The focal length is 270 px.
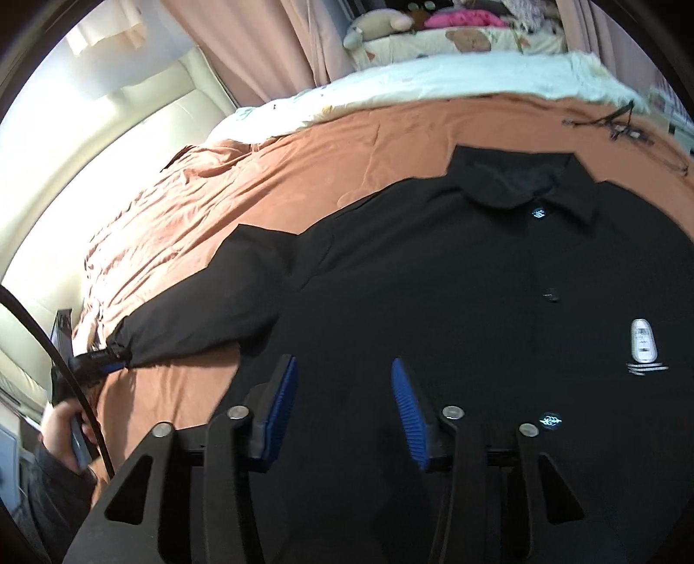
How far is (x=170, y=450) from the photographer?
0.179 ft

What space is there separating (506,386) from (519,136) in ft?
1.418

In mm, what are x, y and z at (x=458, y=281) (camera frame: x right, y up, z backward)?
(94, 9, -209)

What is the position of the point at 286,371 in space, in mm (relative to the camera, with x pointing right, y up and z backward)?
(-23, -31, -102)

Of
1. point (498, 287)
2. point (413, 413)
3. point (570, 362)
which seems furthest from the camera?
point (498, 287)

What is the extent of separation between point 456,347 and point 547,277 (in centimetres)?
10.3

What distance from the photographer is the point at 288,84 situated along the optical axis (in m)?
1.118

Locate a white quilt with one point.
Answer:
[433,82]

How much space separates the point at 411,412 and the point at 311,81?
152.0cm

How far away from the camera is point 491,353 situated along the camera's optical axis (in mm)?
166

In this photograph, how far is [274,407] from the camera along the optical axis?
3.18 inches

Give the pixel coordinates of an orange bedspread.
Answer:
(260, 182)

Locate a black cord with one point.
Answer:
(620, 123)

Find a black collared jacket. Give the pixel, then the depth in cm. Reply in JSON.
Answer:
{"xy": [477, 282], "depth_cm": 20.2}

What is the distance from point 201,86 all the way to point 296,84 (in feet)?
1.833

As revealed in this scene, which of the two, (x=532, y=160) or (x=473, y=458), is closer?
(x=473, y=458)

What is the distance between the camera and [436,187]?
10.77 inches

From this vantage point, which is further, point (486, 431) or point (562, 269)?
point (562, 269)

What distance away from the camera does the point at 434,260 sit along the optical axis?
9.03 inches

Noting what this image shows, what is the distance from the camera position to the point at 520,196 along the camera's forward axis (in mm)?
222

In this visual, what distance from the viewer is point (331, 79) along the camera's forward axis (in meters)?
1.030
